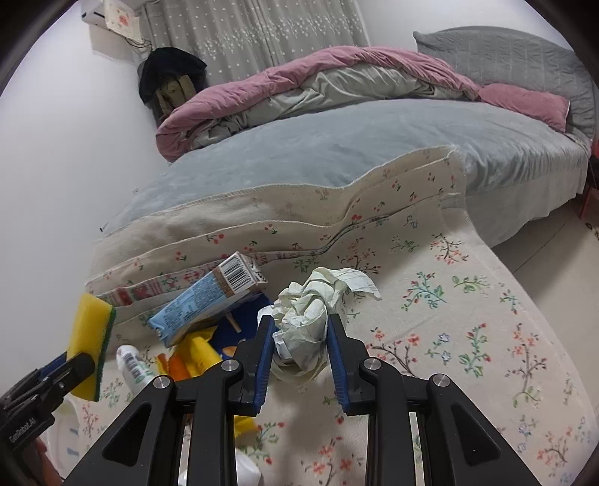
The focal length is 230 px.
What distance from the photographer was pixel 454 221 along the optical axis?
259mm

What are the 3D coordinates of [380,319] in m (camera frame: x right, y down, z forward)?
(0.075, 0.052, 0.204)

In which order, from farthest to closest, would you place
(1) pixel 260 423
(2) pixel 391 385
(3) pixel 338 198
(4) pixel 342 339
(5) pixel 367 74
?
(5) pixel 367 74 → (3) pixel 338 198 → (1) pixel 260 423 → (4) pixel 342 339 → (2) pixel 391 385

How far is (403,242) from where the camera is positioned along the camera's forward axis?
0.865ft

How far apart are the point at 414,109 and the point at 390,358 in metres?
0.71

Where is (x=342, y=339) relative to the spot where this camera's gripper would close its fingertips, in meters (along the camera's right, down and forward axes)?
(0.016, -0.005, -0.037)

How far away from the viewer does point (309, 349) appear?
115 millimetres

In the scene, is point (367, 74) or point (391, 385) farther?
point (367, 74)

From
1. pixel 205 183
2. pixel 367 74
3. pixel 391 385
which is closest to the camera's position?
pixel 391 385

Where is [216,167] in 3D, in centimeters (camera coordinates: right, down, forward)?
(-14.7, -16.8, 36.3)

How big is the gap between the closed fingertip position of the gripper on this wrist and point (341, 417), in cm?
9.2

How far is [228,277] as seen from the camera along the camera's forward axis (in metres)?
0.19

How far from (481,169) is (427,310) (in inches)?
9.59

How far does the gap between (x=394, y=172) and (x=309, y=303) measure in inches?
6.72

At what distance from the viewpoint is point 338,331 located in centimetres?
9.8

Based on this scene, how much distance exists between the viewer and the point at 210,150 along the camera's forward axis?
1.929 ft

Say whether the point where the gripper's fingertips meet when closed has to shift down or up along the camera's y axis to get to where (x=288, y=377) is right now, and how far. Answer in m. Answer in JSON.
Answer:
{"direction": "down", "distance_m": 0.027}

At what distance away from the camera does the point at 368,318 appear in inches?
8.19

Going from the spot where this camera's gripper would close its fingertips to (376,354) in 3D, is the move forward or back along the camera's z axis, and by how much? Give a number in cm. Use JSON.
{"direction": "forward", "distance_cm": 5.1}

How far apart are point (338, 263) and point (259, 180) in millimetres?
134

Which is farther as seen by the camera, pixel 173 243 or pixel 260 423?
pixel 173 243

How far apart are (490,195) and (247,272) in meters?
0.38

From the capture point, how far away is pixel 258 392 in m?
0.07

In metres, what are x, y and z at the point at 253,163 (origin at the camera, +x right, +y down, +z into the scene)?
(-0.071, -0.149, 0.319)

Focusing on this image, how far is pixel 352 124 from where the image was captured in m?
0.43

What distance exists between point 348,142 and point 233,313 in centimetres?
29.3

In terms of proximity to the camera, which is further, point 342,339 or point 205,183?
point 205,183
